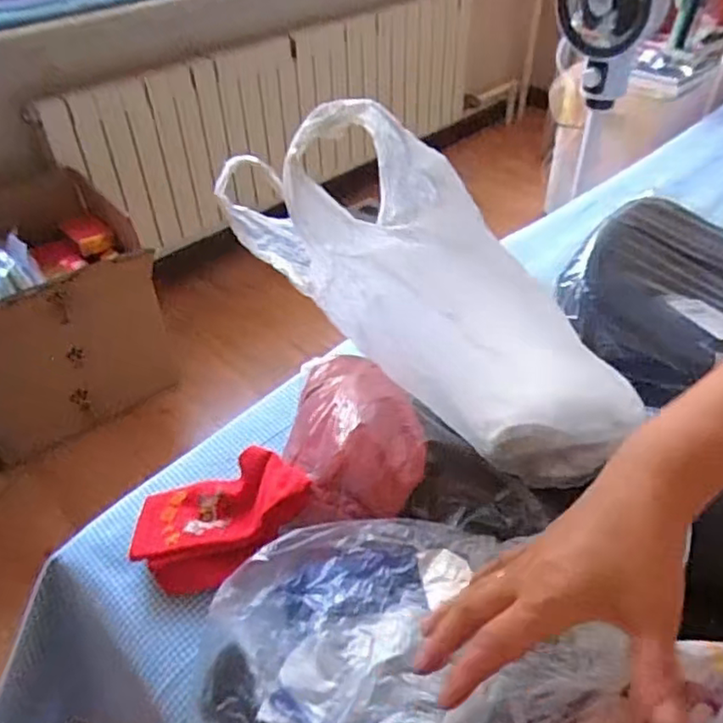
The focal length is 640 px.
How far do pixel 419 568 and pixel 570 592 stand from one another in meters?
0.162

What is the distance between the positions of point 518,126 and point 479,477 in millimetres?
2340

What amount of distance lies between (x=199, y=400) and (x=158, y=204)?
491 millimetres

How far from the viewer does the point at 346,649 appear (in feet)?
1.389

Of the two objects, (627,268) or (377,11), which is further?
(377,11)

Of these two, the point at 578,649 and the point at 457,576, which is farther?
the point at 457,576

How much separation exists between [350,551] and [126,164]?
1271mm

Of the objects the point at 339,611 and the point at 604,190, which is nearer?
the point at 339,611

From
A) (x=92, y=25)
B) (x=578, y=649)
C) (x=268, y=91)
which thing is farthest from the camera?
(x=268, y=91)

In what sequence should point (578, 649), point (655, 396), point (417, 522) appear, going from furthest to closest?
point (655, 396)
point (417, 522)
point (578, 649)

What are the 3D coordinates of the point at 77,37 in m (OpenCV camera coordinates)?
(-0.636, -0.725, 1.438)

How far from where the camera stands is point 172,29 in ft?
4.890

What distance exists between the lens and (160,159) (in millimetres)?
1532

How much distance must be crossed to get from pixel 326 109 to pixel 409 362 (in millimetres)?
192

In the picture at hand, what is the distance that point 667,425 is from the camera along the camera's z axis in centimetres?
35.8

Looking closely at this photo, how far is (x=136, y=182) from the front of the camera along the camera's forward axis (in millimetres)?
1502

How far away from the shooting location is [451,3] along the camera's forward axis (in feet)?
6.996

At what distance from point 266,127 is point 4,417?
1060 millimetres

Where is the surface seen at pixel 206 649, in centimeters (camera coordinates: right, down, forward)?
(-10.9, 20.3, 45.3)

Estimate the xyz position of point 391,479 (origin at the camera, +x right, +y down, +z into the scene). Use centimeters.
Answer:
(2.4, 9.4, 51.5)

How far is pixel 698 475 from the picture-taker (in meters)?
0.337

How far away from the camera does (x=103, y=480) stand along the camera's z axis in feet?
4.462

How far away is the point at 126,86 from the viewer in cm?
140.0
